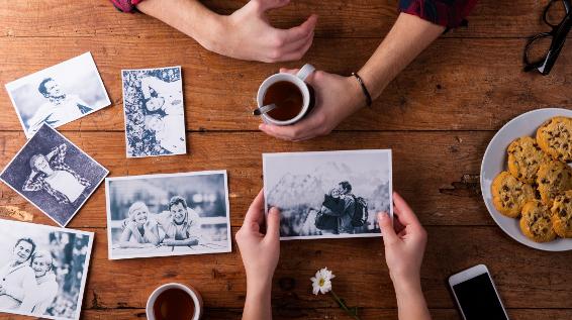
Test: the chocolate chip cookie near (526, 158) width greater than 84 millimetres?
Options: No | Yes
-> No
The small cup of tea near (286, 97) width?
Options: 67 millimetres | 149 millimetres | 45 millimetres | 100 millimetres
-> 100 millimetres
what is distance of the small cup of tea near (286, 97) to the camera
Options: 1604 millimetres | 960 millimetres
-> 960 millimetres
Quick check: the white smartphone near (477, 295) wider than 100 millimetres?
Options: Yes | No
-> No
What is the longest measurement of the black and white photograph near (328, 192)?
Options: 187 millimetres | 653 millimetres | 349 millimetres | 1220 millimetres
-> 187 millimetres
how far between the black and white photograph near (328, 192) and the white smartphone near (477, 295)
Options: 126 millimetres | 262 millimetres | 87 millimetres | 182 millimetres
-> 262 millimetres
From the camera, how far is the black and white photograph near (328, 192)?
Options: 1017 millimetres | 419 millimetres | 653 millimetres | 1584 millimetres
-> 1017 millimetres
